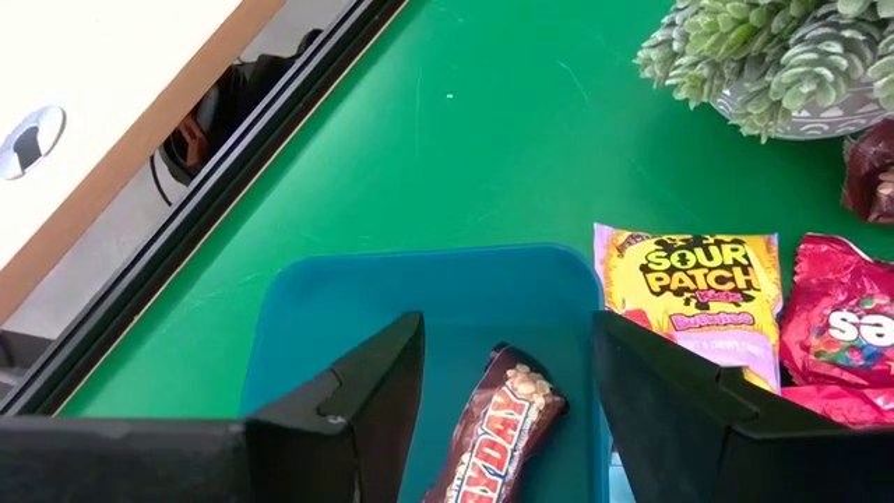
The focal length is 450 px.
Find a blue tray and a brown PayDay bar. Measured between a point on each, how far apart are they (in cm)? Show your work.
Blue tray: pixel (513, 294), depth ~ 18.7 cm
Brown PayDay bar: pixel (517, 404), depth ~ 17.0 cm
Offset across the image ~ 4.0 cm
Depth offset = 18.7 - 17.0 = 1.7 cm
Total distance = sqrt(offset across the image**2 + depth offset**2) = sqrt(4.0**2 + 1.7**2) = 4.3 cm
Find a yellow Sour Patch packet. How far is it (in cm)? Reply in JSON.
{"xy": [690, 284], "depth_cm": 16.2}
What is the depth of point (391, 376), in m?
0.075
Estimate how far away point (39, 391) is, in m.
0.277
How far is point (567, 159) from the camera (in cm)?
23.1
